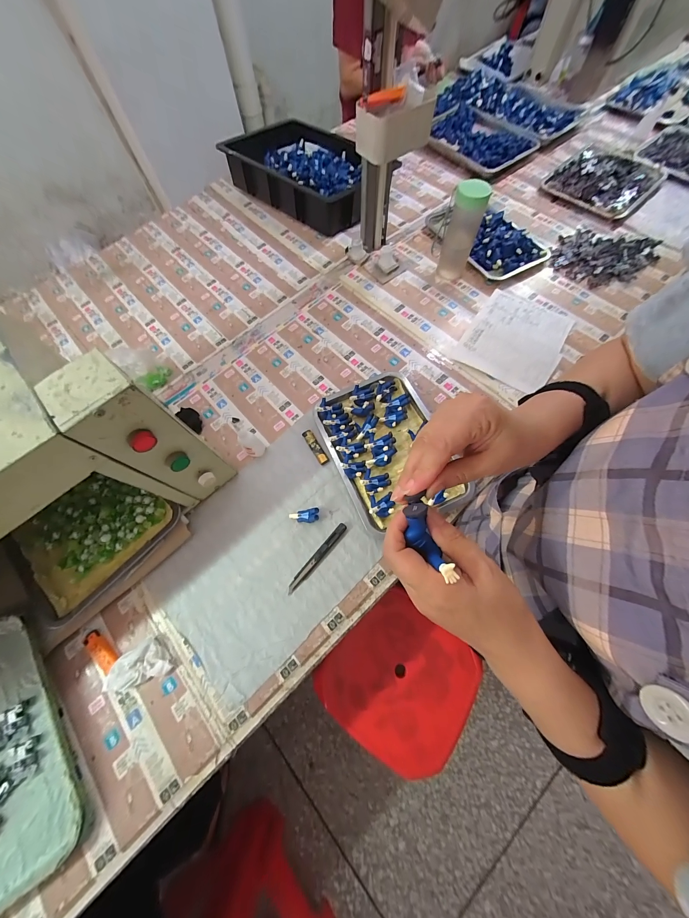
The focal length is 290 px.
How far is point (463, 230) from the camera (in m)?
0.651
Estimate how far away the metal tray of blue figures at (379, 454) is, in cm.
56.8
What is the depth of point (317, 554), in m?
0.501
